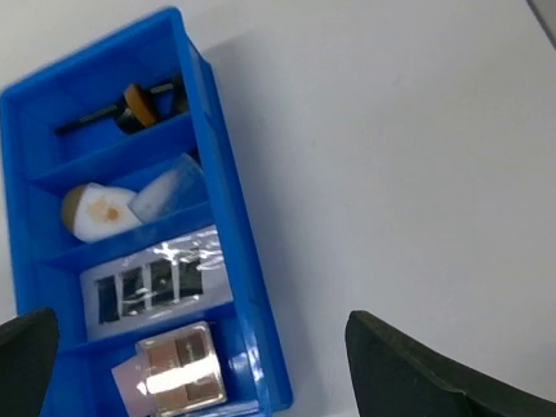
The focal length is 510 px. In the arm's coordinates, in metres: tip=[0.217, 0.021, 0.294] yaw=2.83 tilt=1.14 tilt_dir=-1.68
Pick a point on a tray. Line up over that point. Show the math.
Tray: at (241, 247)
Spot straight below the gripper: (351, 356)
Offset right in the picture ≈ -0.068 m
Offset up in the picture ≈ 0.080 m
Picture right, in the arm's axes = (cos(yaw), sin(yaw)) = (cos(2.83), sin(2.83)) = (-0.952, 0.307)
Picture up, in the arm's axes = (-sin(yaw), cos(yaw)) = (-0.307, -0.952)
Move = offset right · picture right + offset up · picture up = -0.068 · (-0.952, 0.307) + 0.080 · (-0.307, -0.952) = (0.040, -0.097) m
Target = tip + move = (0.217, 0.021) + (0.040, -0.097) = (0.257, -0.076) m
Distance to move = √(0.040² + (-0.097)²) = 0.105 m
Lined up to begin with (within 0.02 m)? 0.105 ≥ 0.02, so no
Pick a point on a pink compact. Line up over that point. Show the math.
Pink compact: at (181, 372)
Spot straight below the gripper: (351, 356)
Offset right in the picture ≈ -0.136 m
Offset up in the picture ≈ -0.013 m
Picture right, in the arm's axes = (cos(yaw), sin(yaw)) = (cos(2.83), sin(2.83)) = (-0.952, 0.307)
Picture up, in the arm's axes = (-sin(yaw), cos(yaw)) = (-0.307, -0.952)
Move = offset right · picture right + offset up · picture up = -0.136 · (-0.952, 0.307) + (-0.013) · (-0.307, -0.952) = (0.133, -0.029) m
Target = tip + move = (0.217, 0.021) + (0.133, -0.029) = (0.350, -0.008) m
Distance to move = √(0.133² + (-0.029)²) = 0.136 m
Lined up to begin with (within 0.02 m)? 0.136 ≥ 0.02, so no
